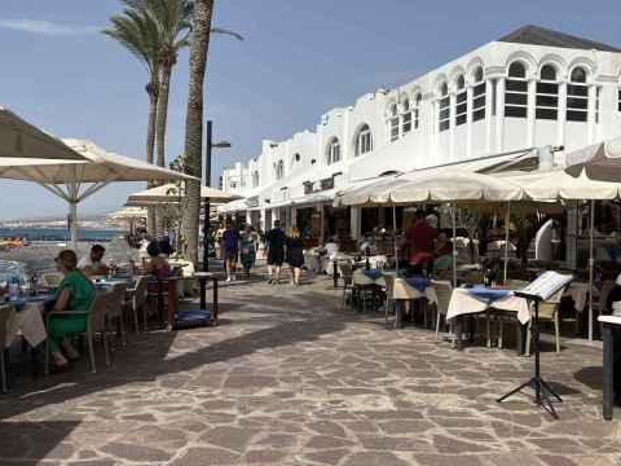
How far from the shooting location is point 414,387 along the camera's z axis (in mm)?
6274

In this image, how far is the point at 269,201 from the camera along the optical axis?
1342 inches

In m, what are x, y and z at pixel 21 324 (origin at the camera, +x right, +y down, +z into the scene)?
(-2.83, 0.89, 6.16)

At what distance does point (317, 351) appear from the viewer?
804 centimetres

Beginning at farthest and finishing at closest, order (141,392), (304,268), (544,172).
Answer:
1. (304,268)
2. (544,172)
3. (141,392)

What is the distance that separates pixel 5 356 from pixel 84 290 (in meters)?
1.00

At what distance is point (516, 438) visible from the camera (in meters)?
4.84

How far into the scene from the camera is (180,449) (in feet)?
14.7

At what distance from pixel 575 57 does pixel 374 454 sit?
18775 mm

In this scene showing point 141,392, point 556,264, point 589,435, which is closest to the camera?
point 589,435

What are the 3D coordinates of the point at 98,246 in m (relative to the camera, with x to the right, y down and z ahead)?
(-3.15, 0.20, 9.37)

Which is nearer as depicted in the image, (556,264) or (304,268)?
(556,264)

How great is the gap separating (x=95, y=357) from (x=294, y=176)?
1089 inches

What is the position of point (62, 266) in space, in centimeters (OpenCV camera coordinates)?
(-271, 36, 688)

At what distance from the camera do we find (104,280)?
907 cm

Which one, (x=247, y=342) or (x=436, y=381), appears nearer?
(x=436, y=381)

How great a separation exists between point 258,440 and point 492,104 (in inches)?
665

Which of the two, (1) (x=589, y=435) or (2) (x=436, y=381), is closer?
(1) (x=589, y=435)

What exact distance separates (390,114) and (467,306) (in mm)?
19741

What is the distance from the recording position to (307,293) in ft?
48.4

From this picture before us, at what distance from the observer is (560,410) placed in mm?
5572

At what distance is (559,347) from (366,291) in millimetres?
4523

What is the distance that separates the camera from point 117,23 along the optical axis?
26.8m
